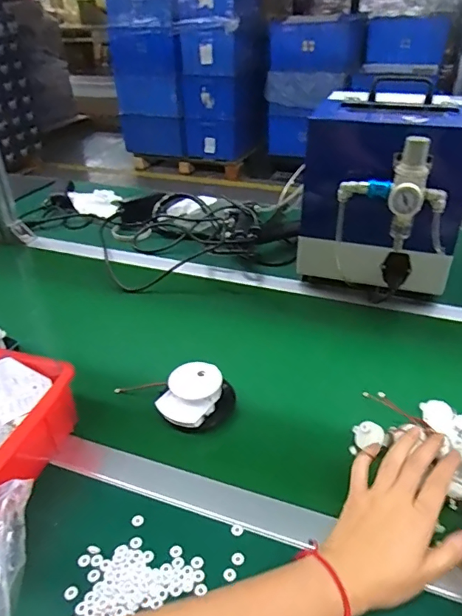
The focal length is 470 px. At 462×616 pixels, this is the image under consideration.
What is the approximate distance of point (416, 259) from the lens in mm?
752

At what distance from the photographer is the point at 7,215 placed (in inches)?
39.21

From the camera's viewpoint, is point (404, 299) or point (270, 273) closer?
point (404, 299)

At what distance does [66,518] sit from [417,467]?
1.143 ft

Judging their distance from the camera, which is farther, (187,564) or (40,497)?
(40,497)

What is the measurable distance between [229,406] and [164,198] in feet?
1.987

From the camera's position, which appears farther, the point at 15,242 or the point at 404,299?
the point at 15,242

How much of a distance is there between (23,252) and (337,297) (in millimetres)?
668

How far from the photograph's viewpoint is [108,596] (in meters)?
0.413

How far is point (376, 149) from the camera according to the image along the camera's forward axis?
3.129 ft

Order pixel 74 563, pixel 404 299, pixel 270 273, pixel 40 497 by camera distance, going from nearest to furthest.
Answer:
pixel 74 563 < pixel 40 497 < pixel 404 299 < pixel 270 273

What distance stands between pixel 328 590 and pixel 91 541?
22.5 centimetres

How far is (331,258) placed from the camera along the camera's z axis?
2.568ft

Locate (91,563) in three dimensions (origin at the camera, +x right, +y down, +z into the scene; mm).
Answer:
(-129, 237, 437)

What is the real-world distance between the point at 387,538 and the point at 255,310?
0.492m

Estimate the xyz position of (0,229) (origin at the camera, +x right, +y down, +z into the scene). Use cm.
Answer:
(-46.9, -16.0, 95.6)

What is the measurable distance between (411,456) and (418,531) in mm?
66

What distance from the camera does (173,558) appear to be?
1.448 ft

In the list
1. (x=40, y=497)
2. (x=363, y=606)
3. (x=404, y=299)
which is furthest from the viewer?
(x=404, y=299)

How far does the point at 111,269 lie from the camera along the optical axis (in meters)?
0.900

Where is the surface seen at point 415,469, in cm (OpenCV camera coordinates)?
(17.1, 14.9, 43.5)

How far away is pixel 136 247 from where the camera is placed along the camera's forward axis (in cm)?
96.5

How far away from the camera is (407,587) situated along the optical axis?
1.280 ft
